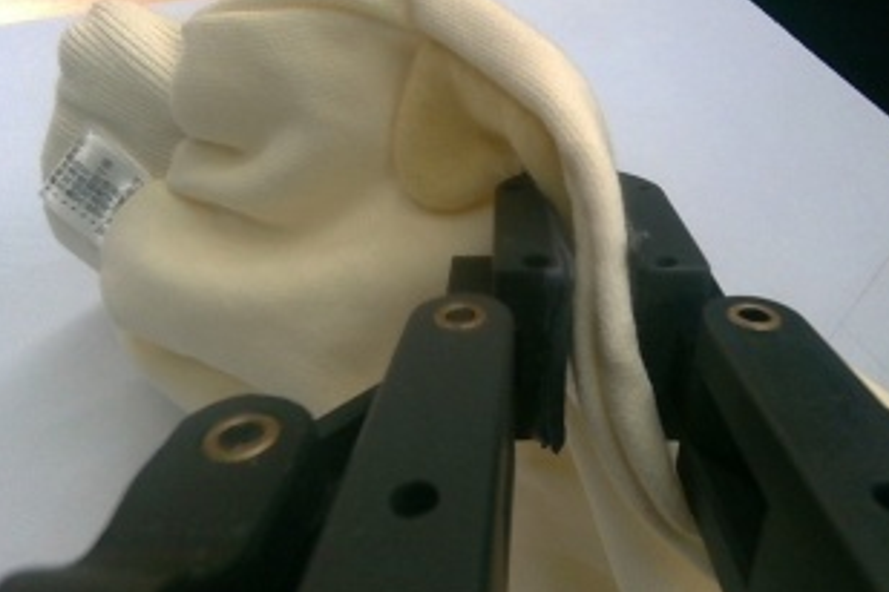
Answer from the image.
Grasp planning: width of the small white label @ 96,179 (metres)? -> 0.015
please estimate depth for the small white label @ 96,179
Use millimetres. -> 128
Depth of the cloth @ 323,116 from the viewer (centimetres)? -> 11.4
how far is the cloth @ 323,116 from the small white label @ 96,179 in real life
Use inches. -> 2.1
